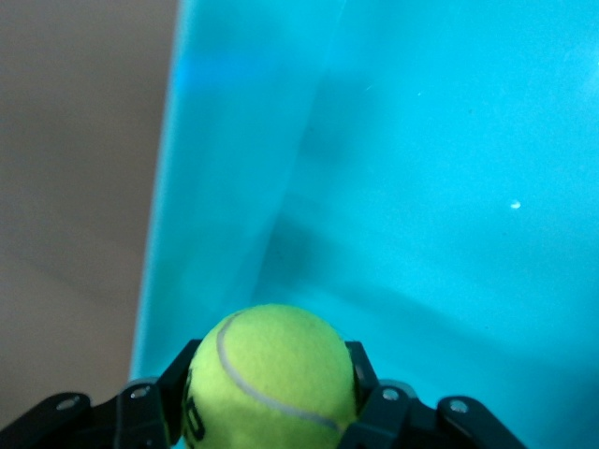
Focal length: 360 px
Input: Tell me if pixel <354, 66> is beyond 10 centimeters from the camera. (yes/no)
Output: yes
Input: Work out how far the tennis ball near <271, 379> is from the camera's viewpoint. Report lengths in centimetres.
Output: Around 10.7 centimeters.
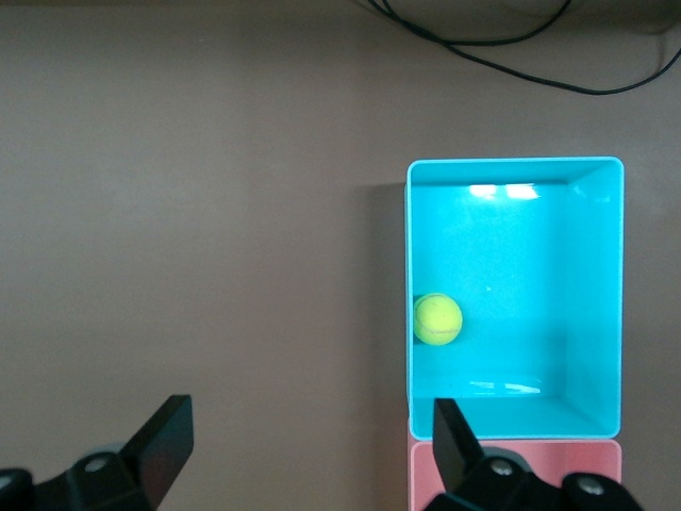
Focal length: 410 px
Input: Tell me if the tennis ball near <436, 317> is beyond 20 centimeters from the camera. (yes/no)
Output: yes
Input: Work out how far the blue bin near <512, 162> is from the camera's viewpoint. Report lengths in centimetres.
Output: Around 45.3 centimeters.
